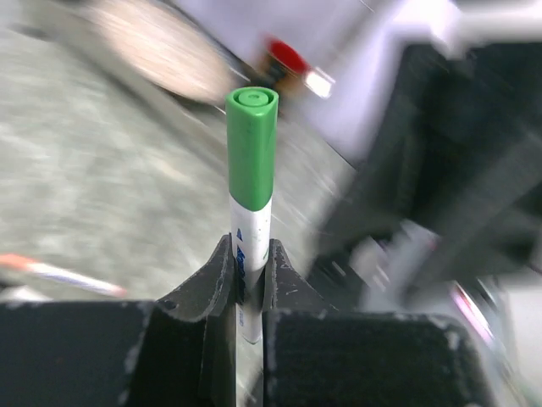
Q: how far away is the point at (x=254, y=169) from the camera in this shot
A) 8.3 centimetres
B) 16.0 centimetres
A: A)
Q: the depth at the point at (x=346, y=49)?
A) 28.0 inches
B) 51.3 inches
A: A)
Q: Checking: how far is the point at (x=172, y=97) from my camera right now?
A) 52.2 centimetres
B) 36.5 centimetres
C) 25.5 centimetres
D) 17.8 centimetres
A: A)
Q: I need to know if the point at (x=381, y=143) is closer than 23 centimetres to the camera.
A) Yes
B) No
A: A)
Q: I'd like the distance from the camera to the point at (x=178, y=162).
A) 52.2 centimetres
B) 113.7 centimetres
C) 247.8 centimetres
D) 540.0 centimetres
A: A)
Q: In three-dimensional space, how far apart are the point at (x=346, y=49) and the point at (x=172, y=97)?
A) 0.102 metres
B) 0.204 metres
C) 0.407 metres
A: C)
